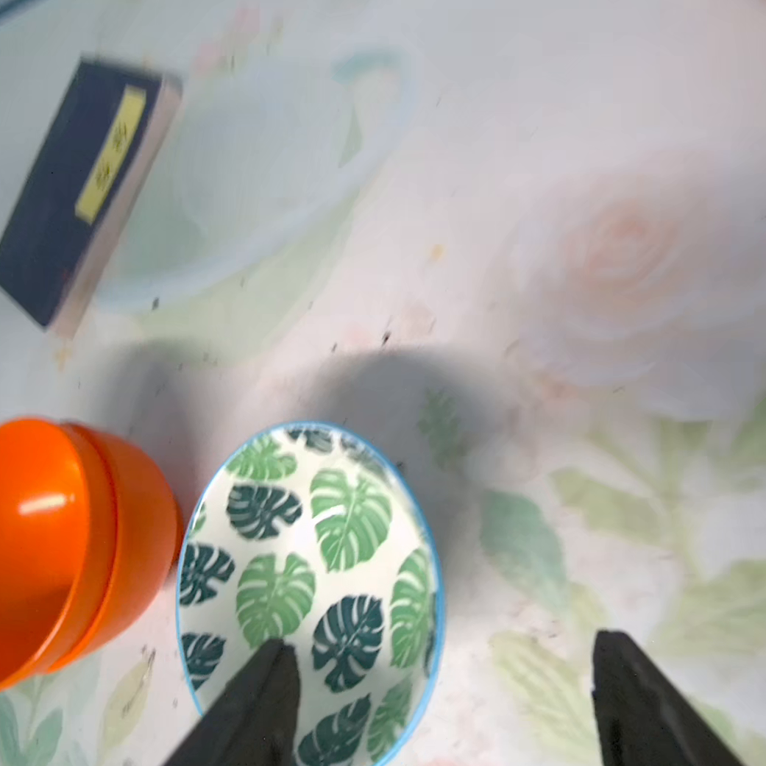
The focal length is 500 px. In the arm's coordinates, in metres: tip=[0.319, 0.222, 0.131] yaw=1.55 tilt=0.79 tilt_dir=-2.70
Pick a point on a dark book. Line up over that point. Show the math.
Dark book: pixel (112, 118)
Spot straight below the gripper: (561, 566)
Gap right in the image ≈ -0.316 m
Gap up in the image ≈ 0.283 m
Image right, in the arm's axes = (cos(yaw), sin(yaw)) = (cos(1.55), sin(1.55)) = (0.021, 1.000)
Image up, in the arm's axes = (-sin(yaw), cos(yaw)) = (-1.000, 0.021)
Move = gap right × image right + gap up × image up = -0.316 × (0.021, 1.000) + 0.283 × (-1.000, 0.021) = (-0.290, -0.310) m
Target = tip + move = (0.319, 0.222) + (-0.290, -0.310) = (0.029, -0.088) m
Distance to move = √((-0.290)² + (-0.310)²) = 0.424 m
Lined up before the move (within 0.02 m)? 0.424 ≥ 0.02, so no
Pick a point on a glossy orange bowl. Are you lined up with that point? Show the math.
Glossy orange bowl: pixel (15, 550)
Spot straight below the gripper: (561, 566)
Gap right in the image ≈ -0.280 m
Gap up in the image ≈ -0.003 m
Image right, in the arm's axes = (cos(yaw), sin(yaw)) = (cos(1.55), sin(1.55)) = (0.021, 1.000)
Image up, in the arm's axes = (-sin(yaw), cos(yaw)) = (-1.000, 0.021)
Move = gap right × image right + gap up × image up = -0.280 × (0.021, 1.000) + (-0.003) × (-1.000, 0.021) = (-0.003, -0.280) m
Target = tip + move = (0.319, 0.222) + (-0.003, -0.280) = (0.316, -0.058) m
Distance to move = √((-0.003)² + (-0.280)²) = 0.280 m
Lined up (within 0.02 m)? 0.280 ≥ 0.02, so no
